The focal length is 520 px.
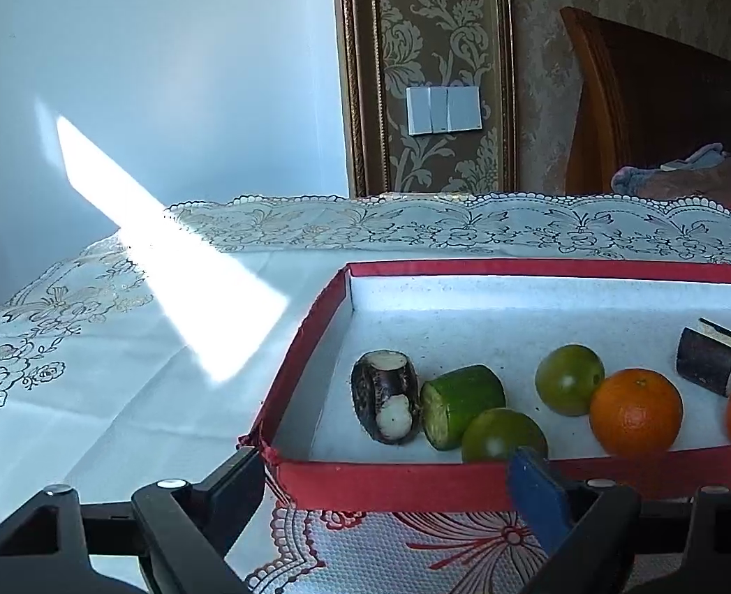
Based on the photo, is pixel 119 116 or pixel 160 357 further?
pixel 119 116

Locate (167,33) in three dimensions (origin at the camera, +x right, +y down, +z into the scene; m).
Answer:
(-0.316, -0.423, 0.716)

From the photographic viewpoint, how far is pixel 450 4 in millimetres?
873

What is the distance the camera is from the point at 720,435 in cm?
20.4

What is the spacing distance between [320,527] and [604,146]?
1.178m

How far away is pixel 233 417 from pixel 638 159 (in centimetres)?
122.9

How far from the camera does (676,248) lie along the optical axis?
0.443 meters

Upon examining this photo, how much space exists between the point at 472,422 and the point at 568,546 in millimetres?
120

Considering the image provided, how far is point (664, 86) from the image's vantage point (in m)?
1.221

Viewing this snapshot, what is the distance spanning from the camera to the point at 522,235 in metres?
0.497

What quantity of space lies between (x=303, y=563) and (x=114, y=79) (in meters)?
0.785

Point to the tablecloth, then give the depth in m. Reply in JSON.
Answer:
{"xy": [43, 396], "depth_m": 0.281}

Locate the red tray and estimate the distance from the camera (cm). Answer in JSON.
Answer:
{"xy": [393, 483], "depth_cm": 17.5}

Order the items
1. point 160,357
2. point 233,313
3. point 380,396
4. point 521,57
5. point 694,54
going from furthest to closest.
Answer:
point 694,54, point 521,57, point 233,313, point 160,357, point 380,396

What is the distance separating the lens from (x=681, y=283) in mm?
317

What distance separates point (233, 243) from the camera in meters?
0.540

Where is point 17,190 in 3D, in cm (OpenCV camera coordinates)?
(-54.6, -17.6, 67.7)

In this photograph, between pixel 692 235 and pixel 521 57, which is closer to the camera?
pixel 692 235

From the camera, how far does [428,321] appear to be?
1.096 feet
